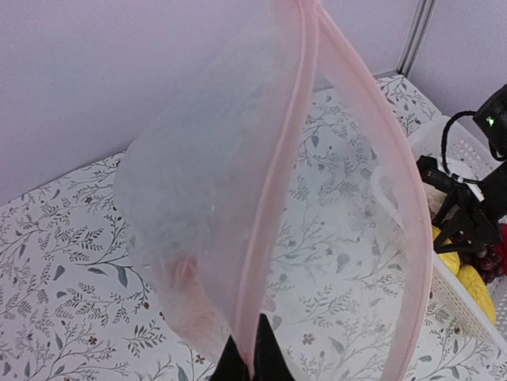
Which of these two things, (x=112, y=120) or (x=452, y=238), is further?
(x=112, y=120)

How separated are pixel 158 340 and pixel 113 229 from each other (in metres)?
0.195

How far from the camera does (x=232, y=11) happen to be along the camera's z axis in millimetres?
376

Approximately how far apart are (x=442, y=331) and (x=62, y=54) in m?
0.707

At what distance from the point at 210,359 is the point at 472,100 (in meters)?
0.757

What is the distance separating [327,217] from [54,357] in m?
0.493

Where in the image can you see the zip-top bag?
(199, 191)

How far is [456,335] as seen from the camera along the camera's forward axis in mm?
289

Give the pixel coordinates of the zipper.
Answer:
(277, 183)

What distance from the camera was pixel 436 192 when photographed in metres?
0.348

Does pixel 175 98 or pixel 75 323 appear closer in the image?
pixel 75 323

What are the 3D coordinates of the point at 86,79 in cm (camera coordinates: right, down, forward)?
(-26.4, -17.3, 35.6)

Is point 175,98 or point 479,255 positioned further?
point 175,98

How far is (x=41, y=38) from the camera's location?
0.875 feet

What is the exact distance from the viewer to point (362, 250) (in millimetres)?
377

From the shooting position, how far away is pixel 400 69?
0.643 m

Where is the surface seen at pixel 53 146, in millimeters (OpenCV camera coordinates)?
(-372, -77, 413)

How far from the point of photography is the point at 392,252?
1.219 feet

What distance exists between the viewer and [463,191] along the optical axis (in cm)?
26.6
